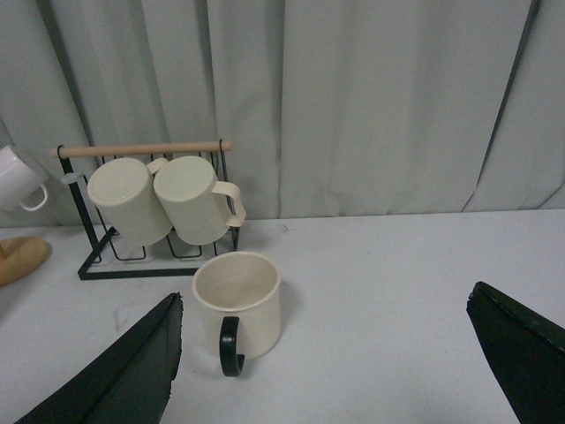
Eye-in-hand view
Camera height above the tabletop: 0.334 meters.
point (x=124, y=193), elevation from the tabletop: 0.152 meters.
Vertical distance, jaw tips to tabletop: 0.264 meters.
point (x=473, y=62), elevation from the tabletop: 0.271 meters.
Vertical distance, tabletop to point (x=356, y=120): 0.191 meters.
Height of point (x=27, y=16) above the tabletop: 0.332 meters.
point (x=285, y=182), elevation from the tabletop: 0.086 meters.
